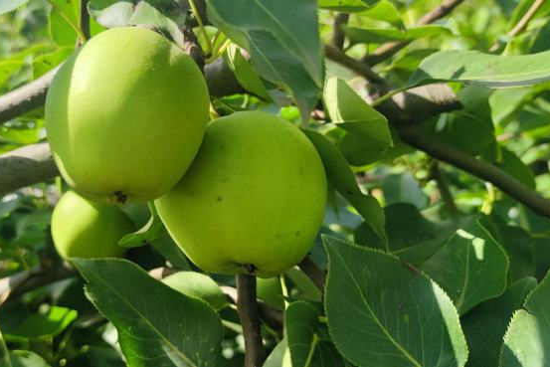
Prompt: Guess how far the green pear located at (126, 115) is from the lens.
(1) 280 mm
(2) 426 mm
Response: 2

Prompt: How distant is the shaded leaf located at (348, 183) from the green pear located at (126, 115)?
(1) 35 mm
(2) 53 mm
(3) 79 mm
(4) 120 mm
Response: 4

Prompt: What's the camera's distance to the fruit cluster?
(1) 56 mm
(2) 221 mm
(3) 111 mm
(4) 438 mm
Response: 4

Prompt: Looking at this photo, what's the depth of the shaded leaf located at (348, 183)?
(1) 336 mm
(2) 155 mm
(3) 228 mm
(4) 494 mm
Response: 4

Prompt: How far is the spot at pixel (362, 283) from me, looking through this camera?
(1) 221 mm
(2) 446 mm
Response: 2

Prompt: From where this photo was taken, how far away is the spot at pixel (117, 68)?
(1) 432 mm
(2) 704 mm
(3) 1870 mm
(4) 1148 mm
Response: 1

